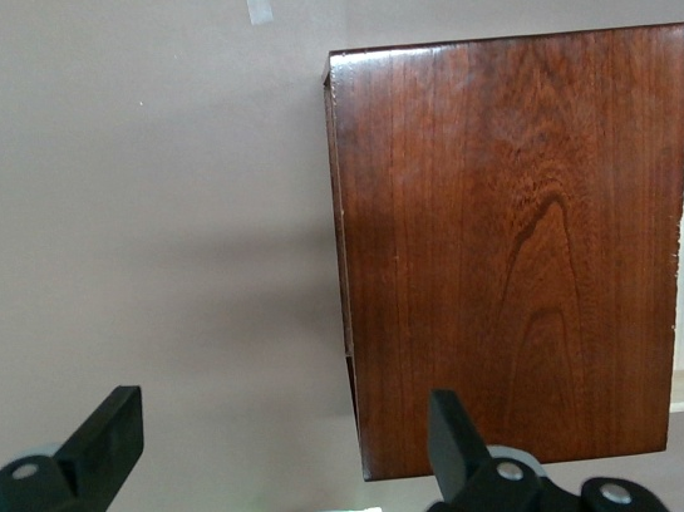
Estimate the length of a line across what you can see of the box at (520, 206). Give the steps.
True size ≈ 33.6 cm
Endpoints: (507, 37), (541, 459)
Size in pixels = sqrt((541 - 507)^2 + (459 - 37)^2) = 423 px
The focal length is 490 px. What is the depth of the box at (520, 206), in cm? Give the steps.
Distance = focal length * true size / size in pixels = 490 * 33.6 / 423 = 38.9 cm
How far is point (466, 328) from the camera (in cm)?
37.5
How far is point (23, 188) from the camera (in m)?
0.55
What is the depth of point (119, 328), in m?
0.59
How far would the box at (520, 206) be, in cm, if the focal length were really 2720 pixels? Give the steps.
Distance = focal length * true size / size in pixels = 2720 * 33.6 / 423 = 216.1 cm
